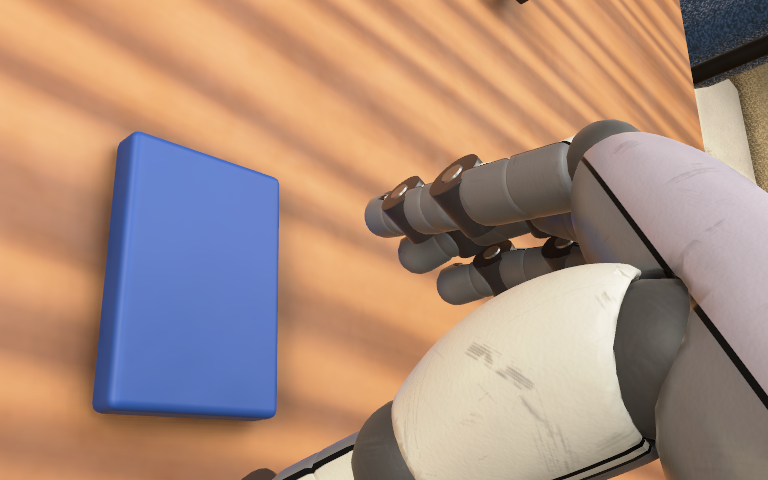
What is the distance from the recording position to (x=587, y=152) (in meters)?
0.11

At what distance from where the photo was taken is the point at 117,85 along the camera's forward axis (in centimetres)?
24.4

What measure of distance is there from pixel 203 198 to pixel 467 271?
0.335 feet

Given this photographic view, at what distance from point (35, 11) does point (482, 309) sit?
20.6 centimetres

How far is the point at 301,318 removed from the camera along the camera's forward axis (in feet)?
0.91

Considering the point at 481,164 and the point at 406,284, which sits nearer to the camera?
the point at 481,164

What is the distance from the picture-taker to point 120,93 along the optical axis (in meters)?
0.24

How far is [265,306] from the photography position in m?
0.25

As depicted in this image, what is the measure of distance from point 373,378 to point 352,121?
0.12 meters

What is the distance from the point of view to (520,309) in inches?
3.31

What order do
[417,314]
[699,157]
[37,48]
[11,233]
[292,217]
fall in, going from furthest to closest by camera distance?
[417,314]
[292,217]
[37,48]
[11,233]
[699,157]

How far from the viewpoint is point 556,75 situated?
1.666 feet

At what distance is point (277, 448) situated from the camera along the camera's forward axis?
25.2cm

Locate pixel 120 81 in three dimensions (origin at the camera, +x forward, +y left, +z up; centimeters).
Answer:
(24.6, 9.2, 5.5)

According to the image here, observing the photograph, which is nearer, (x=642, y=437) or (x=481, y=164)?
(x=642, y=437)

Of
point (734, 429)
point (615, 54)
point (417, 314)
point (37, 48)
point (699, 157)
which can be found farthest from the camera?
point (615, 54)

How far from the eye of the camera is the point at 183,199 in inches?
9.24

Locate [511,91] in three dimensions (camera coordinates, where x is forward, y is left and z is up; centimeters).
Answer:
(45.2, -8.2, 9.5)

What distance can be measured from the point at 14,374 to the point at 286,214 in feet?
0.39

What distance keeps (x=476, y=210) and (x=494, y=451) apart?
69 mm

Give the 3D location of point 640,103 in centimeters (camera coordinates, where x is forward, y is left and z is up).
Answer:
(61.9, -22.5, 12.0)

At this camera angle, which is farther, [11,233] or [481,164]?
[11,233]

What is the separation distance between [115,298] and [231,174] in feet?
0.21
